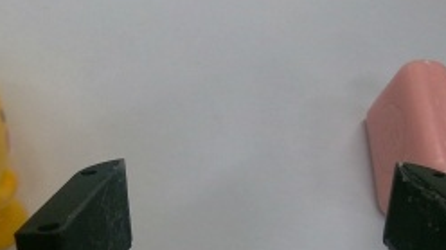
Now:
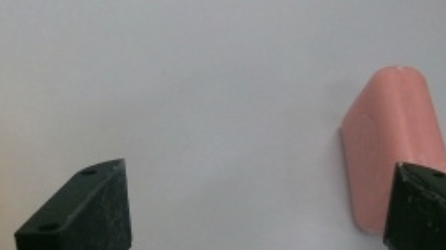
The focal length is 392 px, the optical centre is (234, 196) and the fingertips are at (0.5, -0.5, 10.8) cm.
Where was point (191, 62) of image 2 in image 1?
[222, 54]
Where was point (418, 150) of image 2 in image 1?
[444, 136]
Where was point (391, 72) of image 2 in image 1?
[418, 66]
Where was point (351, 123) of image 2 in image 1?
[377, 113]
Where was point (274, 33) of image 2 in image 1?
[302, 29]
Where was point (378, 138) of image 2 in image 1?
[405, 127]
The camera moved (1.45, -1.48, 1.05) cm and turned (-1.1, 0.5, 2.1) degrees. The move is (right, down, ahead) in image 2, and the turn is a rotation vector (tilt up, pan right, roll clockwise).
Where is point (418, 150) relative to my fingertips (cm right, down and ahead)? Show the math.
In image 1: (444, 136)
Lens distortion: small
Corrected for the turn = (444, 136) rotated by (1.1, -0.5, -2.1) degrees = (438, 121)
Disparity in y = 121 - 150 = -29 px
Pixels from centre = 121 - 196 = -75 px
Depth = (focal length * move down - pixels from centre * move ahead) / disparity = (392 * (-1.48) - (-75) * 1.05) / (-29) = (-580.16 - (-78.75)) / (-29) = -501.41 / (-29) = 17.3 cm
Right of the camera = (x - centre x) * depth / focal length = (418 - 234) * 17.3 / 392 = 8.1 cm
Down from the camera = (y - centre y) * depth / focal length = (150 - 196) * 17.3 / 392 = -2.0 cm
From the fingertips = (right, down, depth) - fingertips = (8.1, -2.0, 17.3) - (0.5, -0.5, 10.8) = (7.6, -1.5, 6.5) cm
Between the fingers? no
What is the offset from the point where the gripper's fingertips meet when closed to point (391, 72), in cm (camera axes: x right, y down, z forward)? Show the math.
In image 1: (418, 66)
Lens distortion: small, but the shift is too small to rely on once the turn is undone
Depth by eye ≈ 19.7 cm
Right of the camera = (x - centre x) * depth / focal length = (391 - 234) * 19.7 / 392 = 7.9 cm
Down from the camera = (y - centre y) * depth / focal length = (72 - 196) * 19.7 / 392 = -6.2 cm
From the fingertips = (right, down, depth) - fingertips = (7.9, -6.2, 19.7) - (0.5, -0.5, 10.8) = (7.4, -5.7, 8.9) cm
Between the fingers? no
